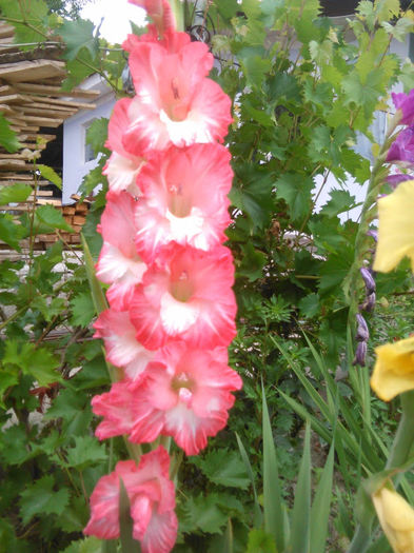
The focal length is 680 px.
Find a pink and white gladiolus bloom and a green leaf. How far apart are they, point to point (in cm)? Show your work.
Pink and white gladiolus bloom: at (172, 398), depth ≈ 59.8 cm
Green leaf: at (252, 479), depth ≈ 77.8 cm
Offset across the image ≈ 14.9 cm
Depth offset = 77.8 − 59.8 = 18.0 cm
Distance = √(offset across the image² + depth offset²) = √(14.9² + 18.0²) = 23.4 cm
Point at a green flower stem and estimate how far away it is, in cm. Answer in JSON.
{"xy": [365, 223], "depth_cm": 90.5}
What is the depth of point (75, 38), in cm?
108.2
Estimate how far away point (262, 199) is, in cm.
118.7
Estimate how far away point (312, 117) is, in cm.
127.2
